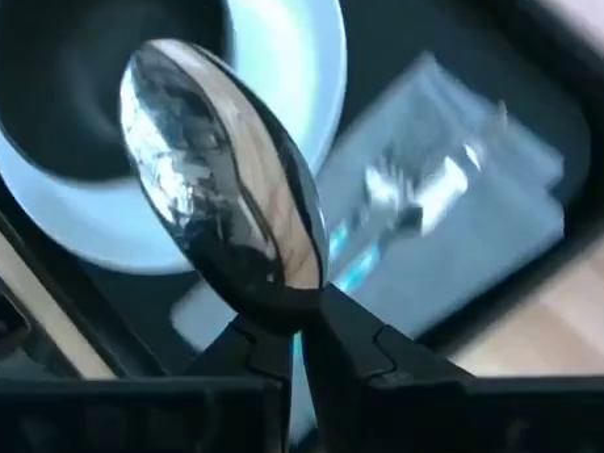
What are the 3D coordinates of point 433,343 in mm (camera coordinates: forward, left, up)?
(274, -81, -72)

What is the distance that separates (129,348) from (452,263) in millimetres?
234

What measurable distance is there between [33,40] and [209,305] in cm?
20.1

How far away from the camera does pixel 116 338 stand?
311mm

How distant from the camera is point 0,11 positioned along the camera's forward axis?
0.232 meters

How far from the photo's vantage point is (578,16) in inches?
10.37

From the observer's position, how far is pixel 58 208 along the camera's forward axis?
30.2 cm

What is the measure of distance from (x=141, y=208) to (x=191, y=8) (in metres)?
0.138

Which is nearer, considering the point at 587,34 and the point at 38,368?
the point at 587,34

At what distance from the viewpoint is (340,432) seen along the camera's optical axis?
7.5cm

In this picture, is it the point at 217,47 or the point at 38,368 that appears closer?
the point at 217,47

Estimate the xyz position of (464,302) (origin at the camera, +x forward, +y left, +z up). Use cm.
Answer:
(27.6, -10.0, -4.7)

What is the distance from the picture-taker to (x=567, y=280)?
0.882 ft

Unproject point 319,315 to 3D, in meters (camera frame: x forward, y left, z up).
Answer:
(0.084, -0.003, -0.017)

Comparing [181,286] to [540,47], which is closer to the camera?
[540,47]

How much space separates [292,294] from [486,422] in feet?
0.175

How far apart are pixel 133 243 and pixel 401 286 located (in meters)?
0.186

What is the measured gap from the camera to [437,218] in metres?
0.277

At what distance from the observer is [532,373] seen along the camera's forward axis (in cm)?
27.1

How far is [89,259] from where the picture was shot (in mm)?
289

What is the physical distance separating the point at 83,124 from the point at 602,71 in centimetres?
30.3
